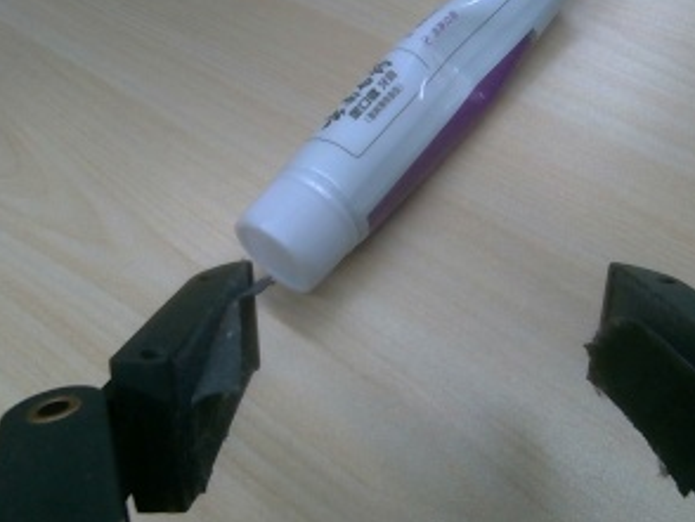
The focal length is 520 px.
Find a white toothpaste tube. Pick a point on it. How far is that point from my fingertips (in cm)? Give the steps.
Where the fingertips would meet: at (420, 287), depth ≈ 11.2 cm
White toothpaste tube: at (400, 121), depth ≈ 14.5 cm
Forward = object depth - fingertip depth = 14.5 - 11.2 = 3.3 cm
Right of the fingertips ≈ -0.3 cm
Down from the fingertips ≈ -4.5 cm
Distance = √(forward² + right² + down²) = √(3.3² + (-0.3)² + (-4.5)²) = 5.6 cm
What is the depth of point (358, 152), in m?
0.136
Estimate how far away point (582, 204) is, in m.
0.164
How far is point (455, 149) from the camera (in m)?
0.176
